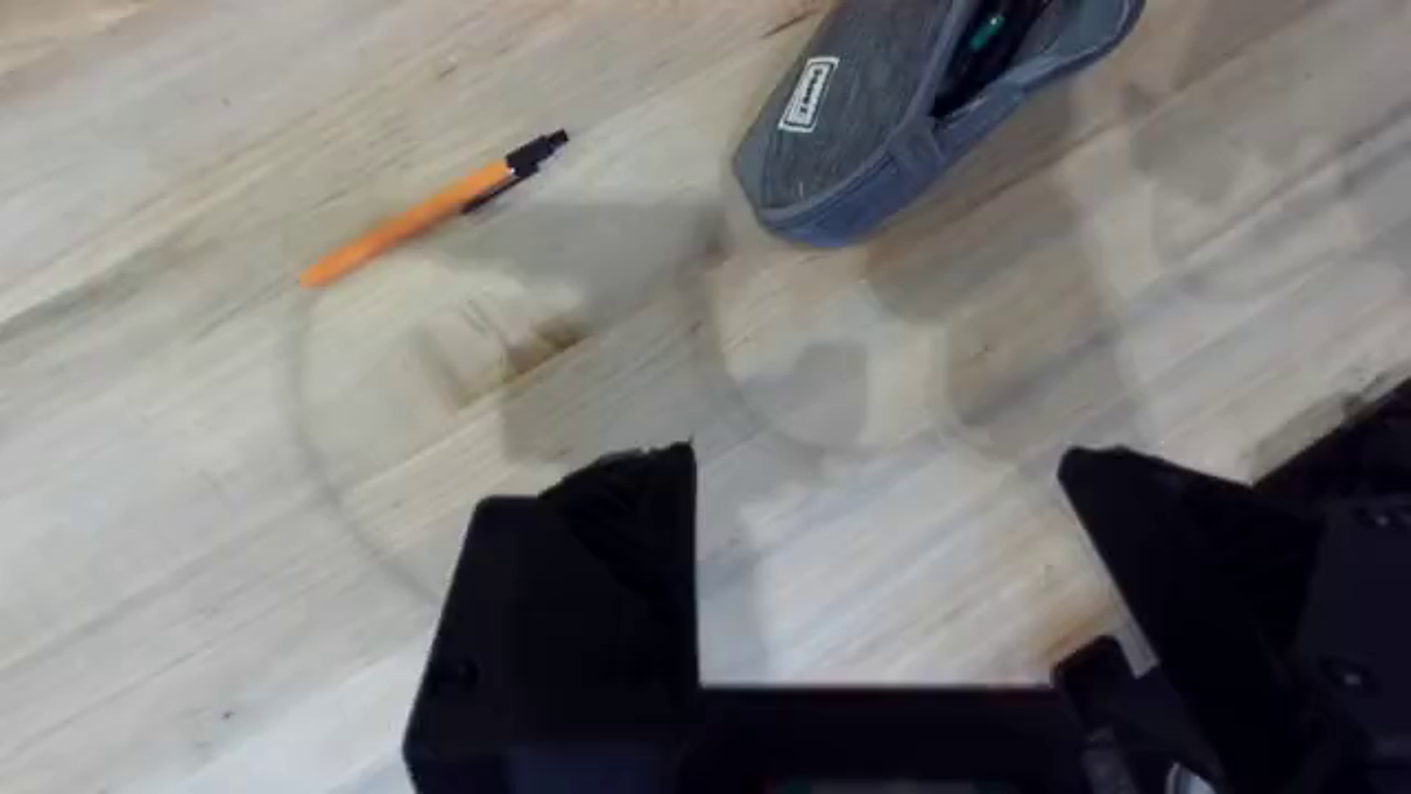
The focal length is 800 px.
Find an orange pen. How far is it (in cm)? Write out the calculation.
Position in the image: (501, 175)
Edges: (301, 283), (567, 140)
Apparent size = √((567 − 301)² + (283 − 140)²) = 302 px
Real size ≈ 14.8 cm
Depth = focal length × real size ÷ apparent size = 800 × 14.8 ÷ 302 = 39.2 cm
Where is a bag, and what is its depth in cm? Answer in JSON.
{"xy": [918, 69], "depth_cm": 34.5}
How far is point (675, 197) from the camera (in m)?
0.42
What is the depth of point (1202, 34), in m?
0.47
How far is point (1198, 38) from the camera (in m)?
0.47
